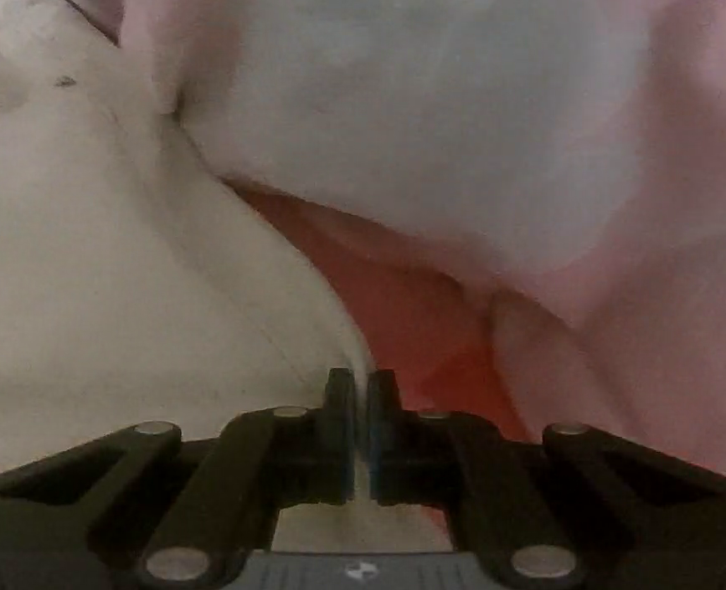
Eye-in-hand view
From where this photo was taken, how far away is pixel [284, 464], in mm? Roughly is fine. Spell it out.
Ninety-one millimetres.

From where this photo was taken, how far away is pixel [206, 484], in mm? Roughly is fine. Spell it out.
Seventy-four millimetres.

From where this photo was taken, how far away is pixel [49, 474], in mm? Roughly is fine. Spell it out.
Seventy-five millimetres.

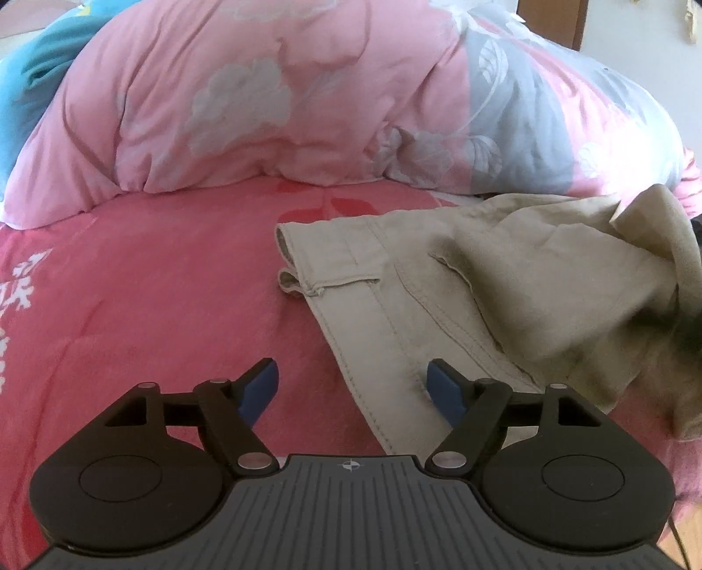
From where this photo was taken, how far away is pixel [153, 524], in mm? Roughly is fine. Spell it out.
Thirty-seven millimetres.

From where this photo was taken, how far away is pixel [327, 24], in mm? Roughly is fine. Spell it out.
Two hundred twenty-five millimetres.

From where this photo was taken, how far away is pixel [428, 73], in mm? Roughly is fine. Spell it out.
Two hundred seventy millimetres.

